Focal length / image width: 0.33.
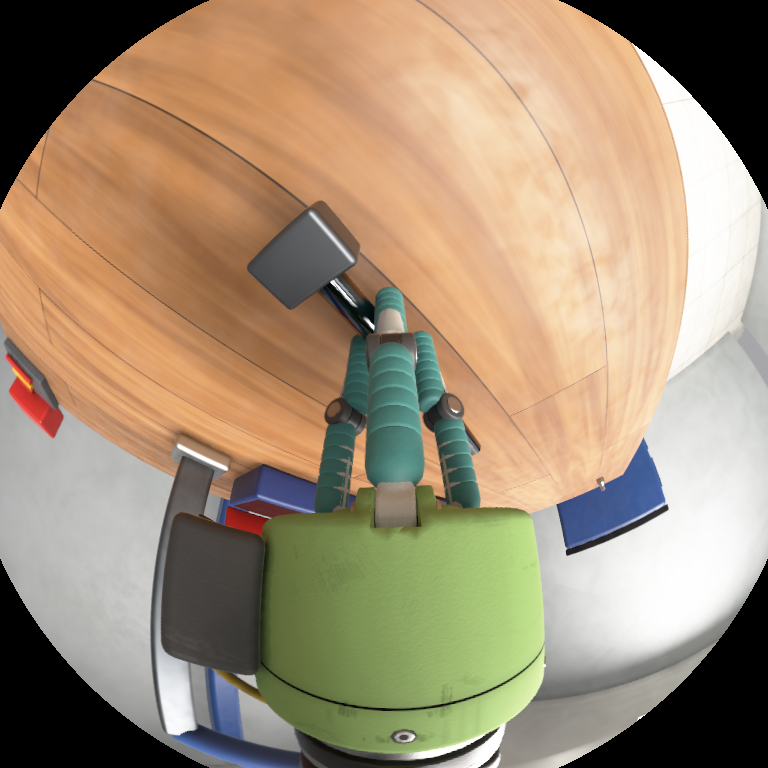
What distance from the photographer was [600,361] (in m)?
0.194

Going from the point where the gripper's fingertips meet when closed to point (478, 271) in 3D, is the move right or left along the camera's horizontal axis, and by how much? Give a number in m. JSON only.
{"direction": "right", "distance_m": 0.054}

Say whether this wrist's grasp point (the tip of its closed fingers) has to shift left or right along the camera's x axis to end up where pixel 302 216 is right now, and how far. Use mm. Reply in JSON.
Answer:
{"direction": "left", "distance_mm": 33}

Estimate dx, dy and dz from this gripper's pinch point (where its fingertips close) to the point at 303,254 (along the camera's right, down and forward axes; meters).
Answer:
(-0.034, -0.027, -0.046)

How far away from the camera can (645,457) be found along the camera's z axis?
0.633 meters

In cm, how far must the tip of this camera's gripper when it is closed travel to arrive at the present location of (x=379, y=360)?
6.1

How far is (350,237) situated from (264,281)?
0.132 feet

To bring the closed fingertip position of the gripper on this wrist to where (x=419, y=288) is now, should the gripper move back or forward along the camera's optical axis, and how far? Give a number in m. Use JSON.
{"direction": "forward", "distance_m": 0.019}

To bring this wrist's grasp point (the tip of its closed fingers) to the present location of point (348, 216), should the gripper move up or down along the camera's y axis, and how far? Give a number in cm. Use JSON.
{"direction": "up", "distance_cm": 6.7}

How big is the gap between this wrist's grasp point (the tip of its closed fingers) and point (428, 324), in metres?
0.052

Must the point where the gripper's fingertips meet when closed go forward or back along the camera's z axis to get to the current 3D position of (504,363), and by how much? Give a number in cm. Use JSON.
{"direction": "forward", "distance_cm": 6.9}

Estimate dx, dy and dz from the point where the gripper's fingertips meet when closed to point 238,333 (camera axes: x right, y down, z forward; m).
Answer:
(-0.116, -0.017, 0.041)

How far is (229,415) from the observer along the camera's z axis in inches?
10.17

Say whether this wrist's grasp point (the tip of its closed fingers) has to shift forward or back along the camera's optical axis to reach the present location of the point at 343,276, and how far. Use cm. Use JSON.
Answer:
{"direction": "back", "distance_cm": 2.7}

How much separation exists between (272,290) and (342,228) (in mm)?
39

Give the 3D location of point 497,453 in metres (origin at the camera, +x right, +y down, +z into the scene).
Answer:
(0.166, 0.102, 0.338)

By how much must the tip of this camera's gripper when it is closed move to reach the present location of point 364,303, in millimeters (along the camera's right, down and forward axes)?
(-13, -15, -17)

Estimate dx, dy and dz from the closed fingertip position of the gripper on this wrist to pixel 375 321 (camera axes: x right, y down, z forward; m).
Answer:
(-0.007, -0.004, -0.026)

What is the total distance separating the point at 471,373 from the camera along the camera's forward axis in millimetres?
209

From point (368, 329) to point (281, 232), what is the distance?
0.199 feet
